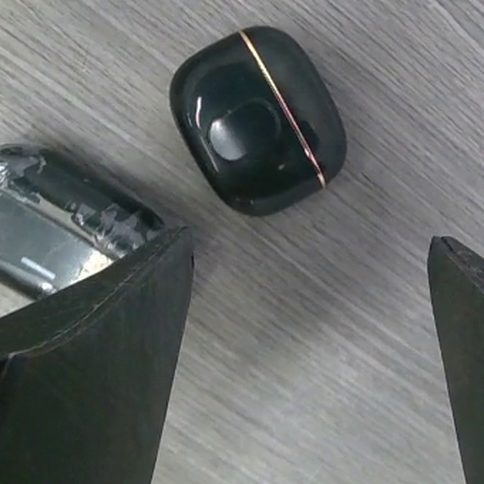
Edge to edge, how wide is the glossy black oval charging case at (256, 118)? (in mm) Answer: 44 millimeters.
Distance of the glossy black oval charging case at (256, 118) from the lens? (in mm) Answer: 160 millimeters.
